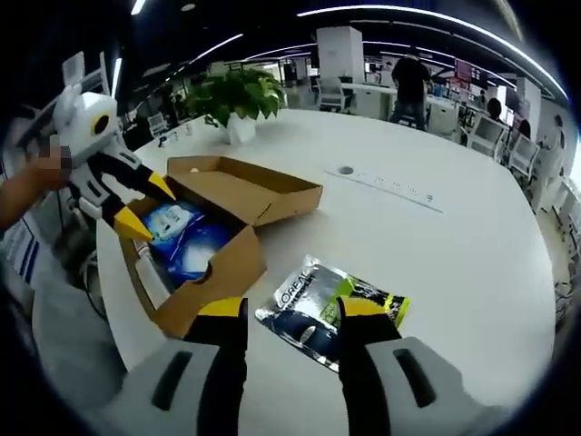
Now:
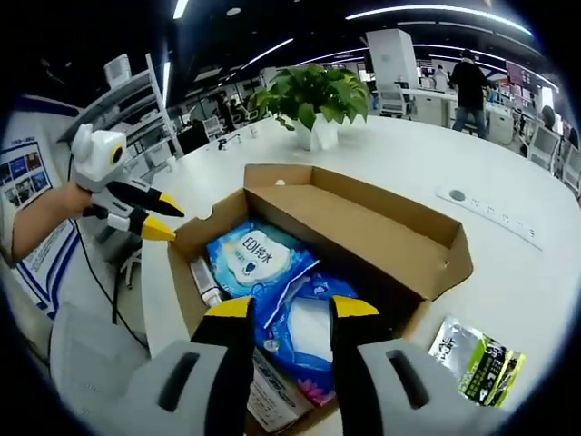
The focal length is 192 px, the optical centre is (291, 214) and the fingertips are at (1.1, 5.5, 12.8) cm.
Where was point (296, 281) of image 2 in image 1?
[189, 228]
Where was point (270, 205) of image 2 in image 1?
[183, 186]
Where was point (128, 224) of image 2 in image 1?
[100, 214]
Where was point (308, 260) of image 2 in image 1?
[199, 216]
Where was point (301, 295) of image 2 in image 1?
[192, 237]
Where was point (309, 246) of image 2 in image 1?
[204, 210]
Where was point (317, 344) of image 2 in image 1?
[198, 266]
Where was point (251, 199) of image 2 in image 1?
[171, 183]
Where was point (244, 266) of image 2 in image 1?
[164, 228]
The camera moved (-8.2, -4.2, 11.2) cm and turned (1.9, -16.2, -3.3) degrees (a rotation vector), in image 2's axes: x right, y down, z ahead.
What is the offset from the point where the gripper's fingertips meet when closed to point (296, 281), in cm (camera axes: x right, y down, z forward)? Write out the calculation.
Same point in image 1: (189, 228)
Lens distortion: small
Without the rotation = (189, 228) rotated by (-1.9, 16.2, 3.3) degrees = (250, 229)
Disparity in y = 229 - 281 = -52 px
Pixels from centre = 229 - 214 = 15 px
Depth = (focal length · move down - pixels from centre · move ahead) / disparity = (192 · (-4.2) - 15 · 11.2) / (-52) = (-806.4 - 168) / (-52) = -974.4 / (-52) = 18.7 cm
Right of the camera ≈ 0.5 cm
Down from the camera ≈ 6.8 cm
Offset = (right, down, depth) - fingertips = (0.5, 6.8, 18.7) - (1.1, 5.5, 12.8) = (-0.6, 1.3, 5.9) cm
Between the fingers? no
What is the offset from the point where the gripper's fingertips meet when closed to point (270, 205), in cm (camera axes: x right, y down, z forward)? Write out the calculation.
Same point in image 1: (183, 186)
Lens distortion: too large to triangulate
Estimated depth ≈ 25.0 cm
Right of the camera = (x - centre x) · depth / focal length = (270 - 291) · 25.0 / 192 = -2.7 cm
Down from the camera = (y - centre y) · depth / focal length = (205 - 214) · 25.0 / 192 = -1.2 cm
Offset = (right, down, depth) - fingertips = (-2.7, -1.2, 25.0) - (1.1, 5.5, 12.8) = (-3.8, -6.7, 12.2) cm
Between the fingers? no
